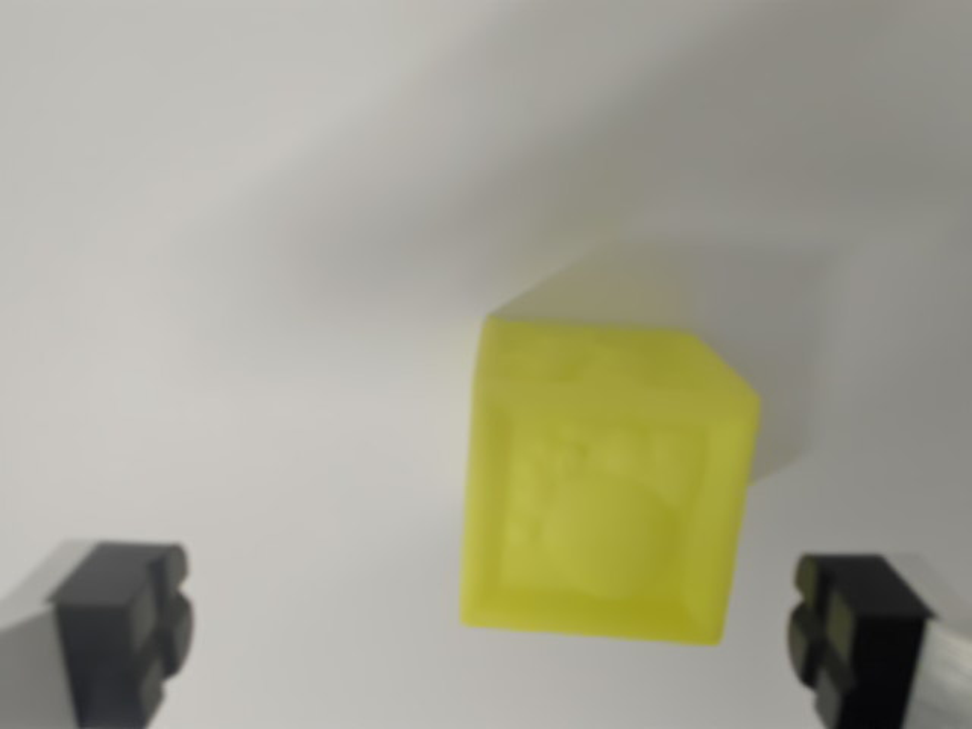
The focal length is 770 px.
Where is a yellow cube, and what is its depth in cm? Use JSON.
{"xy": [615, 432], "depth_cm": 14.4}
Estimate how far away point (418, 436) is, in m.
0.20
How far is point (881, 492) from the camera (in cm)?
20.5
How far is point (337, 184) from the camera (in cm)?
18.4
